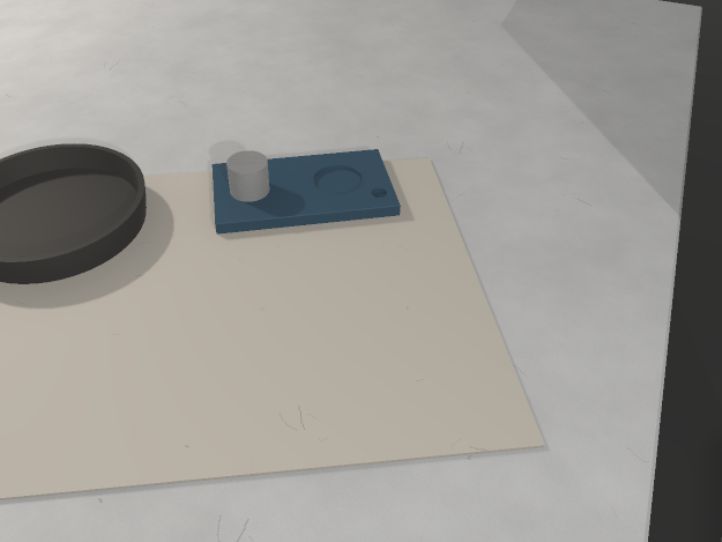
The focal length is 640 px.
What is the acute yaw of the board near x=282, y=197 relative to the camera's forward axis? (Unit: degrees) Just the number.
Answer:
77
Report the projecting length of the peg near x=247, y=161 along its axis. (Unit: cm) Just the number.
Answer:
2.2
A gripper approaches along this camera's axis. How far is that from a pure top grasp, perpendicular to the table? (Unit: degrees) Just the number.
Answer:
47
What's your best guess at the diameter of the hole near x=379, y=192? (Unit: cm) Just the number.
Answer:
1.1
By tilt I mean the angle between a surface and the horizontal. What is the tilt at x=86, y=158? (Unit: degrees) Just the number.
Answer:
82
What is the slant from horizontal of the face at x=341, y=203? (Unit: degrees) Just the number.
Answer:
0
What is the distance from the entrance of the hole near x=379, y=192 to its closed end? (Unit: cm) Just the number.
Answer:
0.3
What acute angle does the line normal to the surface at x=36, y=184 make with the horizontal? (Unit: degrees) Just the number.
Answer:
90
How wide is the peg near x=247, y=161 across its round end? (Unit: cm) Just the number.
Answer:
2.6
